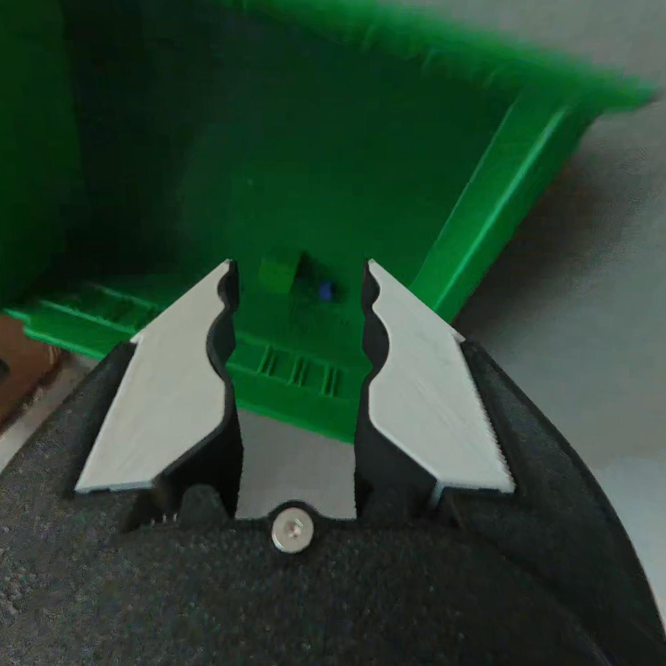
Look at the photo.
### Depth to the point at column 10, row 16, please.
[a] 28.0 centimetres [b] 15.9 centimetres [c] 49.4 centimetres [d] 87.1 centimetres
b

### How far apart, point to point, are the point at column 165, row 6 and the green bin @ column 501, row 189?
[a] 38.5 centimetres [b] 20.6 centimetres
b

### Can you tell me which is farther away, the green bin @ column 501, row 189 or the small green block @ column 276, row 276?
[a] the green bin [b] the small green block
b

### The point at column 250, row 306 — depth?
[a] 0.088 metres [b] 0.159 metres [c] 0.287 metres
c

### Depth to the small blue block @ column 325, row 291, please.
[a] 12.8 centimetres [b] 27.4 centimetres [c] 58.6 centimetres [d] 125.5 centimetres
b

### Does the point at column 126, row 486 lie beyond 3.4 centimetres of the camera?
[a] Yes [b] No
a

